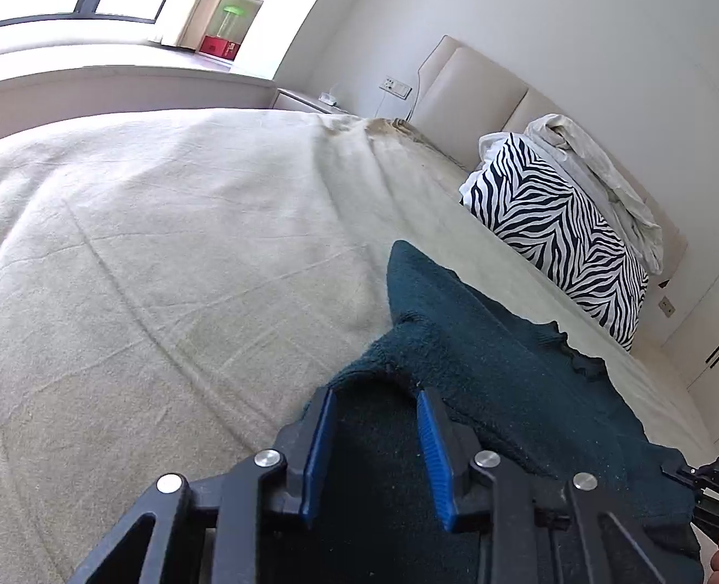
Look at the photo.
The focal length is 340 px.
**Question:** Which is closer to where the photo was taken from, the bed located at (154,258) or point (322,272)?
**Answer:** the bed located at (154,258)

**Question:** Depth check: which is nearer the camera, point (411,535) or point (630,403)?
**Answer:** point (411,535)

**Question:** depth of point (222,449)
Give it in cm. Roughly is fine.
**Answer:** 10 cm

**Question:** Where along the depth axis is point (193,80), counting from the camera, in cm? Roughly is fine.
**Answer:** 102 cm

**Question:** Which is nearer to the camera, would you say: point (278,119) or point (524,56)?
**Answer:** point (278,119)

